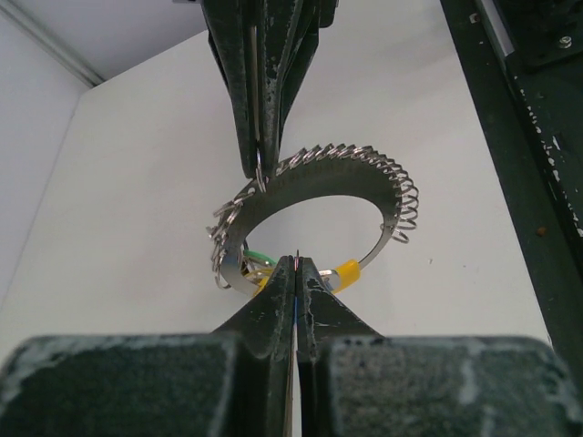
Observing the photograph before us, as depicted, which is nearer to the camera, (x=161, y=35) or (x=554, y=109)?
(x=554, y=109)

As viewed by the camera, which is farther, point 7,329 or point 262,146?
point 7,329

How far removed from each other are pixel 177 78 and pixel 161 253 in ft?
1.103

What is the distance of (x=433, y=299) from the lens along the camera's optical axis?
0.313 metres

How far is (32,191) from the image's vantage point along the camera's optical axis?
691mm

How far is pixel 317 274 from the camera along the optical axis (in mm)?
123

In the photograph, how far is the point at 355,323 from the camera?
85mm

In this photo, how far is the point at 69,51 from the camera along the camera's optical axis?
80.3 centimetres

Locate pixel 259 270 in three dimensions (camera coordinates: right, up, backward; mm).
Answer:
(-16, -27, -201)

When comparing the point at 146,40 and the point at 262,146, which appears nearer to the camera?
the point at 262,146

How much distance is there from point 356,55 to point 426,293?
1.043ft

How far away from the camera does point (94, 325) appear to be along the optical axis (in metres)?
0.491

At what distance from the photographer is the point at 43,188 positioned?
710mm

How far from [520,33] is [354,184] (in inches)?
11.62

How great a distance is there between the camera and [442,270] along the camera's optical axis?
0.320 meters

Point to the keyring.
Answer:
(391, 187)

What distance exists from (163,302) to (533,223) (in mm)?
382

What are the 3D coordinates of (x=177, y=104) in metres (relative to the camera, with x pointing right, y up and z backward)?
(-0.183, 0.183, -0.635)
